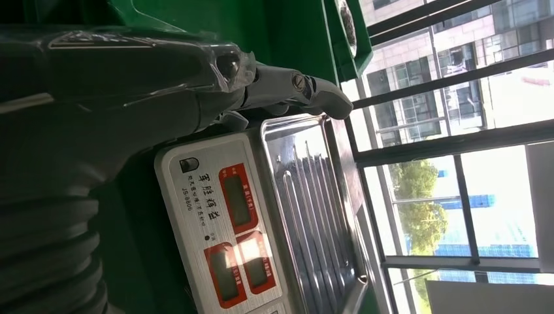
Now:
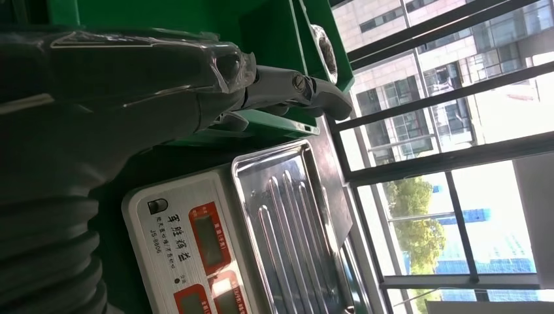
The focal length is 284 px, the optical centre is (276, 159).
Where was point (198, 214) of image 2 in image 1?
[228, 175]
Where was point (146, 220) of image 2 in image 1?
[178, 178]
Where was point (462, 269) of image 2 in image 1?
[461, 253]
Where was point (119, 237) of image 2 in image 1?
[150, 195]
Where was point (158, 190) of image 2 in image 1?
[190, 149]
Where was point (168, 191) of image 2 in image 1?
[199, 150]
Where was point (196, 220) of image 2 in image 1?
[225, 180]
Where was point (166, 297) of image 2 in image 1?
[196, 253]
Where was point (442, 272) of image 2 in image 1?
[442, 254]
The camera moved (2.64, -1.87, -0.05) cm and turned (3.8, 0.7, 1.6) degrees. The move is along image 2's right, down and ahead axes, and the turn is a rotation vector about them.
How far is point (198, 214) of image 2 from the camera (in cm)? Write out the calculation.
In image 1: (228, 175)
Lens distortion: small
With the camera's turn undone = (228, 175) rotated by (-3.8, -0.7, -1.6) degrees = (225, 195)
Parallax in x = 225 − 198 = 27 px
Pixels from centre = 225 − 276 = -51 px
Depth = (focal length × move right − pixels from centre × move ahead) ÷ parallax = (284 × 2.64 − (-51) × (-0.05)) ÷ 27 = (749.76 − 2.55) ÷ 27 = 747.21 ÷ 27 = 27.7 cm
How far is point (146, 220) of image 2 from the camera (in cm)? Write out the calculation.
In image 1: (178, 178)
Lens distortion: small
With the camera's turn undone = (178, 178) rotated by (-3.8, -0.7, -1.6) degrees = (174, 200)
Parallax in x = 174 − 146 = 28 px
Pixels from centre = 174 − 276 = -102 px
Depth = (focal length × move right − pixels from centre × move ahead) ÷ parallax = (284 × 2.64 − (-102) × (-0.05)) ÷ 28 = (749.76 − 5.1) ÷ 28 = 744.66 ÷ 28 = 26.6 cm
